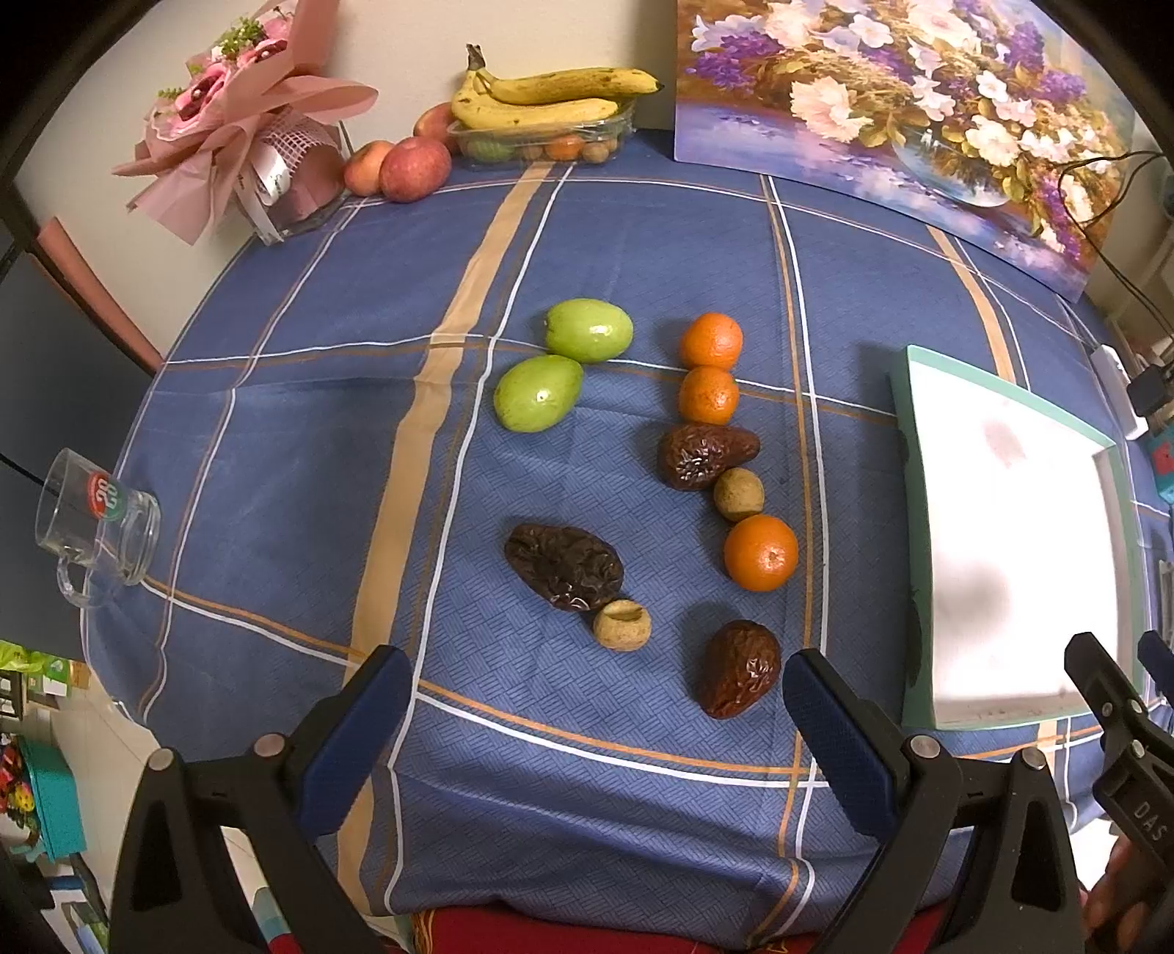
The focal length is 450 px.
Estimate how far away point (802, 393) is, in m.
0.24
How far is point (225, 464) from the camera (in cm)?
25.4
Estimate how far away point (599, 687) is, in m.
0.20
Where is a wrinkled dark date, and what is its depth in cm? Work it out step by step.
Pixel: (695, 455)
Edges: (709, 424), (709, 486)
Span in pixels = 486 - 424 = 62 px
Actual span: about 3.0 cm
Distance = focal length * actual span / span in pixels = 450 * 3.0 / 62 = 21.8 cm
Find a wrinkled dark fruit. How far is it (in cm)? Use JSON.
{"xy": [577, 571], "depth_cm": 18.8}
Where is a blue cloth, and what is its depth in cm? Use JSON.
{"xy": [564, 780], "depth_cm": 18.1}
